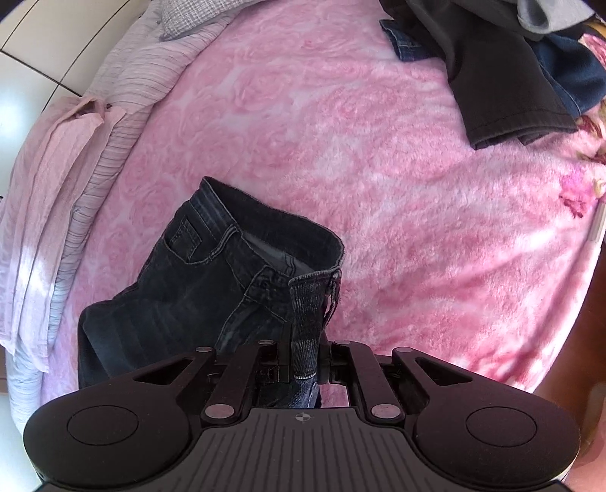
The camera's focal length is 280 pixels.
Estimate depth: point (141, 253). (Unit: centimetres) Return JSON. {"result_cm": 44.2}
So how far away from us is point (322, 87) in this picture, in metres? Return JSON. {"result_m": 0.328}
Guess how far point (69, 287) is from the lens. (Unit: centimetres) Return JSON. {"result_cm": 56.2}
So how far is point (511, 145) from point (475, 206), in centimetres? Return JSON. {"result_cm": 7.7}
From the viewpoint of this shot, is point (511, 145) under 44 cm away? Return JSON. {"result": true}
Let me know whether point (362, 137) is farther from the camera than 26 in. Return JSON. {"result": false}
